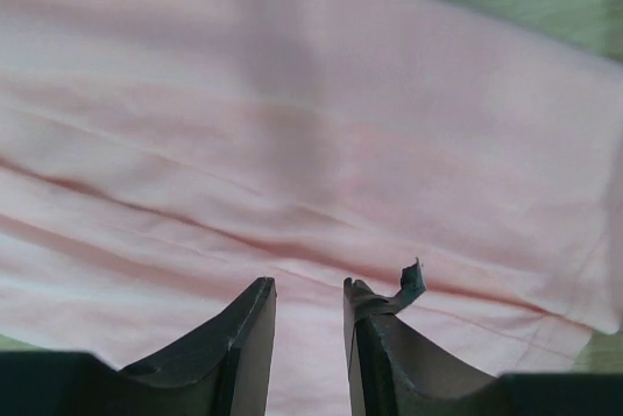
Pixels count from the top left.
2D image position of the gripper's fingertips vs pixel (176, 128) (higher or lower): lower
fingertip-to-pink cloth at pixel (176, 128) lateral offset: 6.2 centimeters to the left
